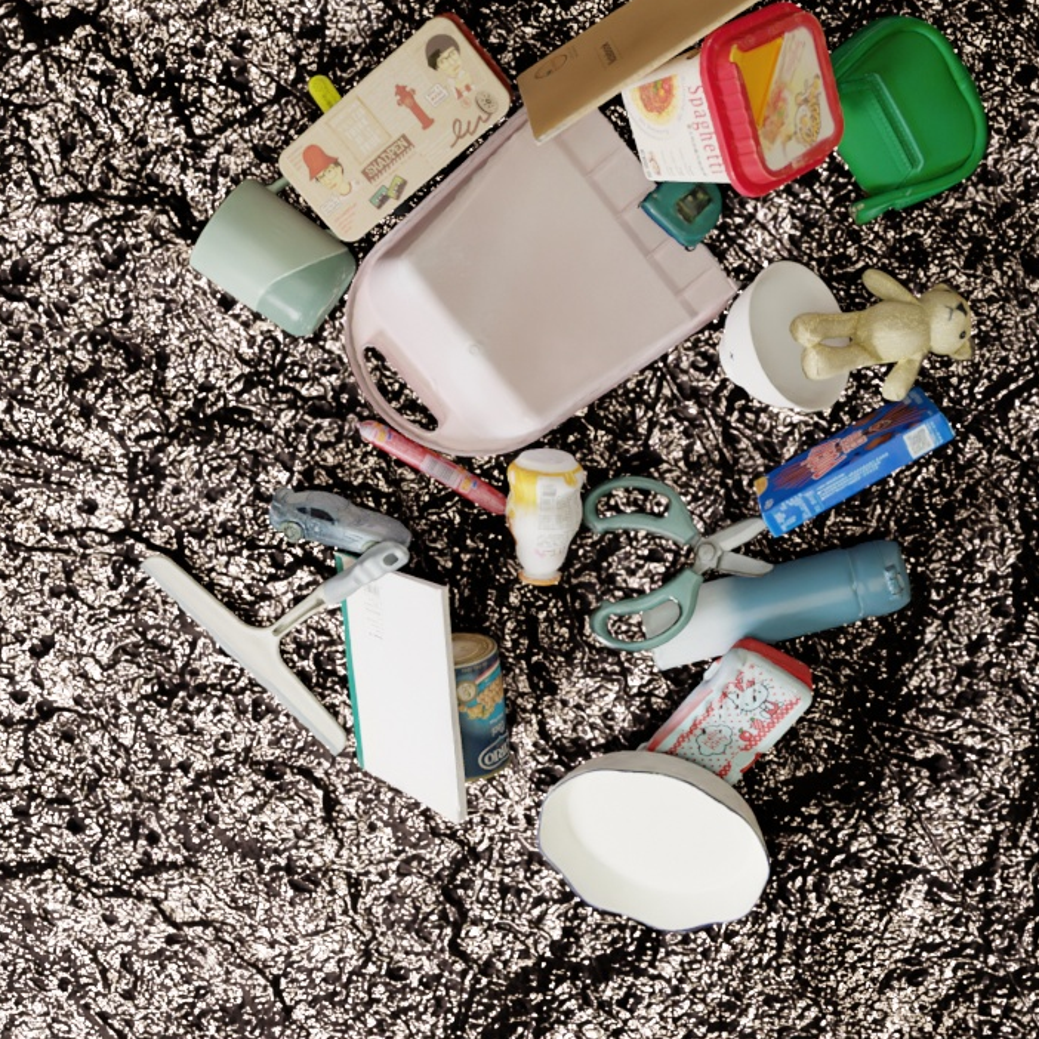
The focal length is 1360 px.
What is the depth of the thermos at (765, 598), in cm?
113.1
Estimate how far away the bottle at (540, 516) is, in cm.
112.4
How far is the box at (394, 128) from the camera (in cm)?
102.3
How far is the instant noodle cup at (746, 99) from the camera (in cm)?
97.4
